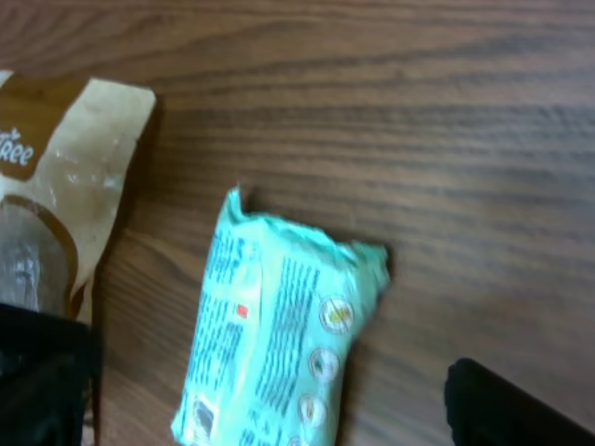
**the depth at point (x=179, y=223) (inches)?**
8.7

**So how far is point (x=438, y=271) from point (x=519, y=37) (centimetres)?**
8.7

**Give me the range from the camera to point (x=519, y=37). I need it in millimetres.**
153

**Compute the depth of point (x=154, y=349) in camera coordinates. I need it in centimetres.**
22.8

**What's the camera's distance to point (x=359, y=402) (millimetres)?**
178

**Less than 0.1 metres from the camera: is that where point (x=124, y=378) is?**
Nope

